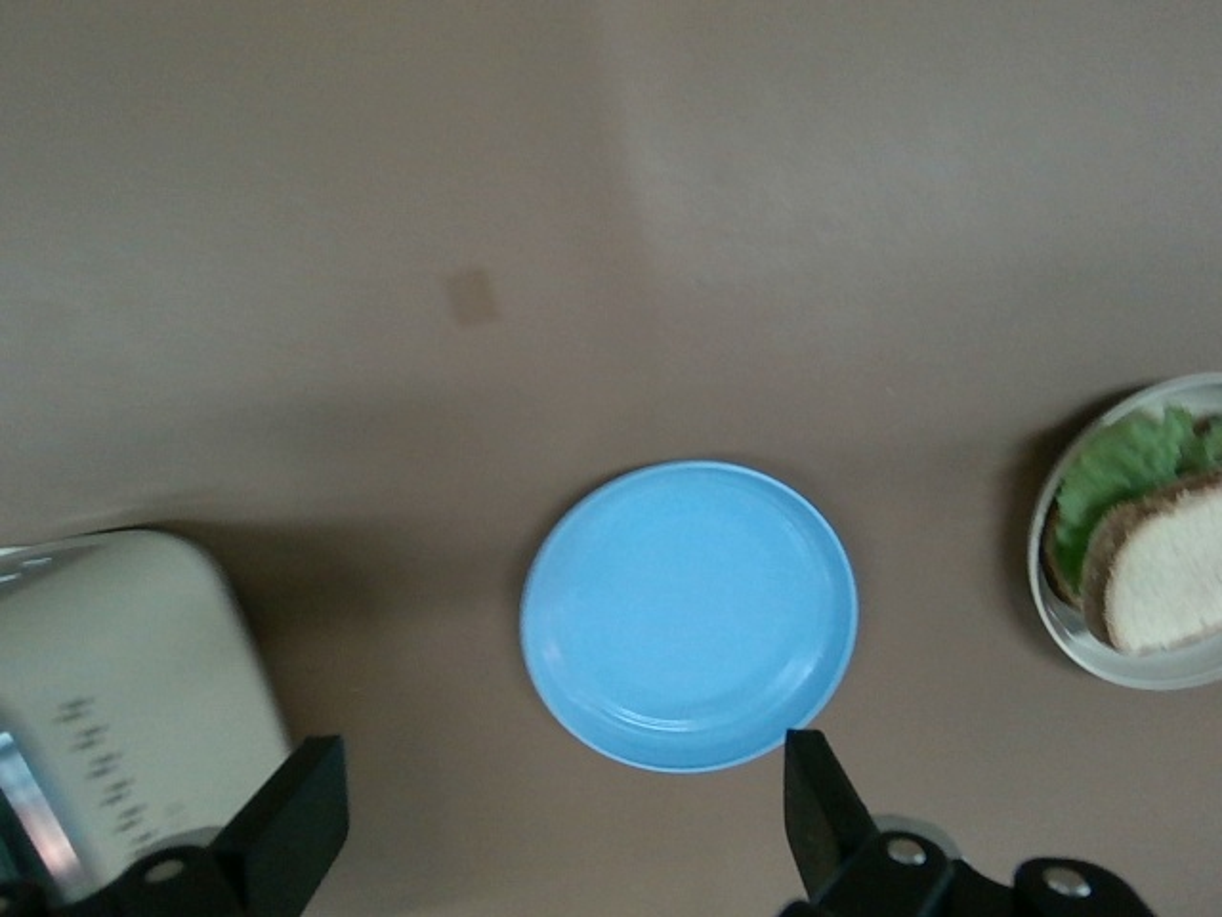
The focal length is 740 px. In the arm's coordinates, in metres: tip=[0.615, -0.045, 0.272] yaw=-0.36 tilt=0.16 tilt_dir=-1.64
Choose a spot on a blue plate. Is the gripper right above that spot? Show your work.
Blue plate: pixel (690, 600)
Spot straight below the gripper: (577, 462)
Offset right in the picture ≈ 0.066 m
Offset up in the picture ≈ -0.086 m
Picture right, in the arm's axes = (cos(yaw), sin(yaw)) = (cos(-0.36), sin(-0.36)) = (0.936, -0.352)
Picture up, in the arm's axes = (-sin(yaw), cos(yaw)) = (0.352, 0.936)
Move = offset right × picture right + offset up × picture up = 0.066 × (0.936, -0.352) + (-0.086) × (0.352, 0.936) = (0.032, -0.104) m
Target = tip + move = (0.615, -0.045) + (0.032, -0.104) = (0.647, -0.149) m
Length of the move = √(0.032² + (-0.104)²) = 0.109 m
Lined up (within 0.02 m)? 0.109 ≥ 0.02, so no
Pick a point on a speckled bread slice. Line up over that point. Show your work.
Speckled bread slice: pixel (1152, 574)
Spot straight below the gripper: (577, 462)
Offset right in the picture ≈ 0.315 m
Offset up in the picture ≈ -0.060 m
Picture right, in the arm's axes = (cos(yaw), sin(yaw)) = (cos(-0.36), sin(-0.36)) = (0.936, -0.352)
Picture up, in the arm's axes = (-sin(yaw), cos(yaw)) = (0.352, 0.936)
Move = offset right × picture right + offset up × picture up = 0.315 × (0.936, -0.352) + (-0.060) × (0.352, 0.936) = (0.274, -0.167) m
Target = tip + move = (0.615, -0.045) + (0.274, -0.167) = (0.889, -0.212) m
Length of the move = √(0.274² + (-0.167)²) = 0.321 m
Lined up before the move (within 0.02 m)? 0.321 ≥ 0.02, so no
